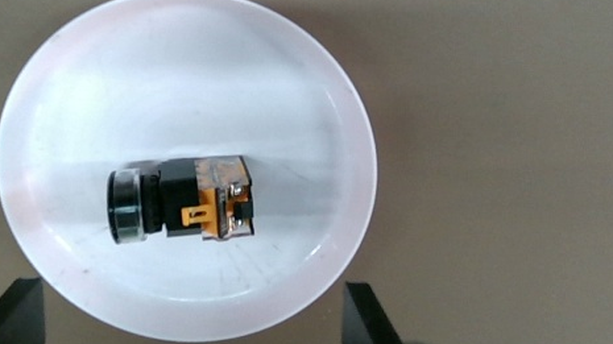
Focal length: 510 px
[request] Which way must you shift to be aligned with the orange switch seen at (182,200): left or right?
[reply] Left
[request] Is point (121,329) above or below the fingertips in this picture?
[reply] Below
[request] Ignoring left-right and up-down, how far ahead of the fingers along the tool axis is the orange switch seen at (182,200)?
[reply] 7.2 cm
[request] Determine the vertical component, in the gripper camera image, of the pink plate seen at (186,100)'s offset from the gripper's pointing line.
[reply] Up by 5.3 cm
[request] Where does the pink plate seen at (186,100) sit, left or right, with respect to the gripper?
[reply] Left
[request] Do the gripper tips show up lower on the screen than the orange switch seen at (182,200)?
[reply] Yes
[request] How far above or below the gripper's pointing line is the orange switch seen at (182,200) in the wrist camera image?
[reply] Up by 0.9 cm
